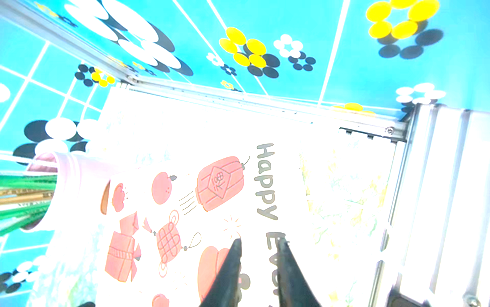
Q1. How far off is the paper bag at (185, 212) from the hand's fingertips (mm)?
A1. From the fingertips, the distance to the paper bag at (185, 212) comes to 121mm.

